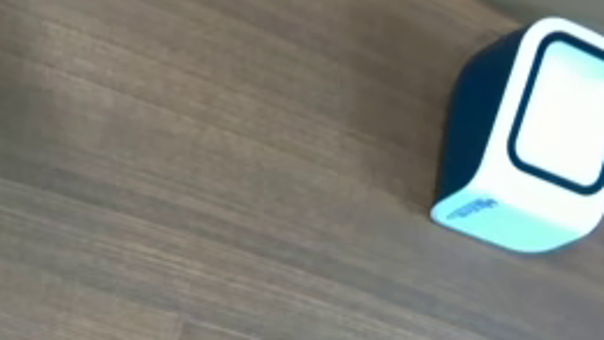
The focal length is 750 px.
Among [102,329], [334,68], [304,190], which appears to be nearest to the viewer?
[102,329]

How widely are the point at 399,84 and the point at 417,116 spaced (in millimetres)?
24

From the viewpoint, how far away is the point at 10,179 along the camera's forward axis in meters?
0.38

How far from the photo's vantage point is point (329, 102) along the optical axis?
1.570 ft

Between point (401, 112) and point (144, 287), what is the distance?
0.21 metres

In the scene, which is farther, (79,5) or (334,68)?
(334,68)

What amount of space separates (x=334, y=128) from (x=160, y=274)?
14.5cm

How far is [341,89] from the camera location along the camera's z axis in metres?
0.48

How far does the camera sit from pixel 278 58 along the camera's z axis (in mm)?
470

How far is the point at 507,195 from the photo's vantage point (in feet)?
1.47

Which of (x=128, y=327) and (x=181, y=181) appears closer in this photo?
(x=128, y=327)

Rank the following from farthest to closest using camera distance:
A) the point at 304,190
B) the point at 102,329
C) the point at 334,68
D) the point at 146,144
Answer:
the point at 334,68 > the point at 304,190 > the point at 146,144 > the point at 102,329

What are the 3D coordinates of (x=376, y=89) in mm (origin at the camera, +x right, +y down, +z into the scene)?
(46, -53, 497)

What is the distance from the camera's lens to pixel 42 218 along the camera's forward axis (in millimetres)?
380

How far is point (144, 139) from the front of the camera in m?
0.42

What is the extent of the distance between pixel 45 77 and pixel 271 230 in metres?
0.15

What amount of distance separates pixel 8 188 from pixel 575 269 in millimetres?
371

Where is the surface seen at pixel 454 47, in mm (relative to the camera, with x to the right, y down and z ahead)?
(103, -85, 535)

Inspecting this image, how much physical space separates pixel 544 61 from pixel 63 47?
0.898 ft

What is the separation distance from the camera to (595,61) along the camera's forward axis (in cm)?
46.0

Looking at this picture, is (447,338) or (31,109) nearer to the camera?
(31,109)

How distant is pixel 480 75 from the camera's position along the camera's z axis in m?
0.49

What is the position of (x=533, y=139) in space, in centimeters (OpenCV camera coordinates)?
(12.9, -1.8, 44.8)
